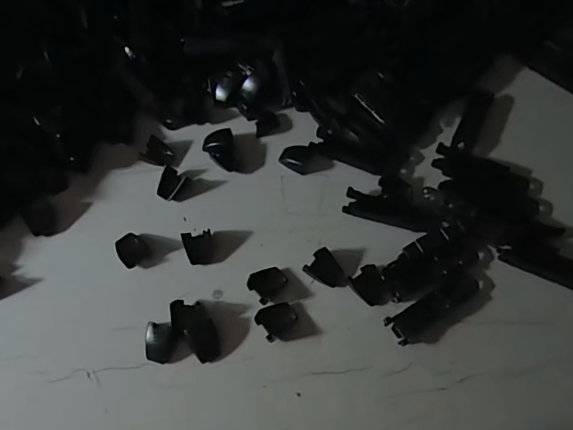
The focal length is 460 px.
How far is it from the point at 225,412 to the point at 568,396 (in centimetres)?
19.5

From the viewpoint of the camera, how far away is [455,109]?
0.364m

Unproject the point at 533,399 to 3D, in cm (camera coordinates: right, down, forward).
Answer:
(14.0, 10.4, 26.9)

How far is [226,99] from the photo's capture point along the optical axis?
0.358m

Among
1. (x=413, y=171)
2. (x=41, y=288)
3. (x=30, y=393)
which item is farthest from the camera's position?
(x=413, y=171)

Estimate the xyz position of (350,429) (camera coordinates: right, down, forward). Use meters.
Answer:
(0.035, 0.120, 0.258)

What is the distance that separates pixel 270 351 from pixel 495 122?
24.2 cm

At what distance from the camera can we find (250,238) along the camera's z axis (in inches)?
12.20

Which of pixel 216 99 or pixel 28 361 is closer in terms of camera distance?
pixel 28 361

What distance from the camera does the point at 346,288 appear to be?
292mm

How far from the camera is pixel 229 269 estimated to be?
0.981 ft

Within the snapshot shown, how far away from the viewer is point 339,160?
0.338 metres

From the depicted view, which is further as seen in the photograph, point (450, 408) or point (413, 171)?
point (413, 171)

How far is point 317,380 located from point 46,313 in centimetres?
17.4

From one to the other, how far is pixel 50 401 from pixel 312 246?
18.4 cm

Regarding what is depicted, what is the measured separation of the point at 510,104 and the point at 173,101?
0.261m

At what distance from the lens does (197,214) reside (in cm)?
31.6

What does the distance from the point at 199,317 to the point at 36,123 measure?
0.178m

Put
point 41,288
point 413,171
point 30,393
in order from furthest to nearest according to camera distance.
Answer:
point 413,171 > point 41,288 > point 30,393

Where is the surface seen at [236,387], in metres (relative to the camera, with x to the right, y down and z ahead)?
(-0.030, 0.100, 0.266)

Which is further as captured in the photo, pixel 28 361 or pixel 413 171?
pixel 413 171

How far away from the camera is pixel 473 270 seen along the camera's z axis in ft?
0.976

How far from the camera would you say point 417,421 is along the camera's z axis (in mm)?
261
